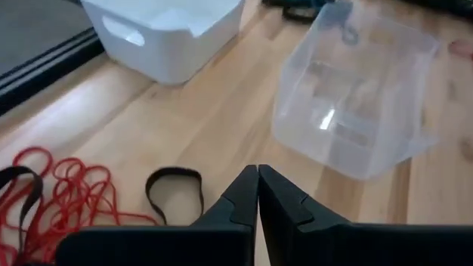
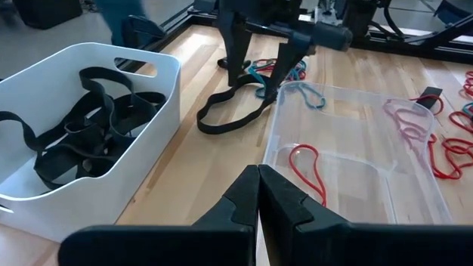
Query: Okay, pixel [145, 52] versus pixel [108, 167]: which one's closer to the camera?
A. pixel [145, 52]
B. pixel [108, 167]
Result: B
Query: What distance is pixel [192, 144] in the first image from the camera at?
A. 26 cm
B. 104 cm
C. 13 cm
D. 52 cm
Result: A
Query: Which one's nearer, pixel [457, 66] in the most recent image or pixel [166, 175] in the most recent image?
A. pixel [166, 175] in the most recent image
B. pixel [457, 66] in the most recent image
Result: A
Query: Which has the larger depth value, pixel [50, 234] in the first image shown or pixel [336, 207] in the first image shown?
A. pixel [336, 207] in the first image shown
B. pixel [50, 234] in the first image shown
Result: A
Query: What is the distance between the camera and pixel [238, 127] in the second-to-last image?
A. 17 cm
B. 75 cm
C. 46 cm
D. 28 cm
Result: D
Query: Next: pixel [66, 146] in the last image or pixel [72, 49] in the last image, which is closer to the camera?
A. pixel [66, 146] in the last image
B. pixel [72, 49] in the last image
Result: A
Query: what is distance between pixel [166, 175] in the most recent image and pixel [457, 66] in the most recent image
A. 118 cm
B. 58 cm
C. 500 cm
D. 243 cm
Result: B
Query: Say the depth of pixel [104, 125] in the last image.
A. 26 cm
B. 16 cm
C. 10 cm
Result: A
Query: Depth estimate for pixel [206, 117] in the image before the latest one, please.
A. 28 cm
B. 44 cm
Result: A
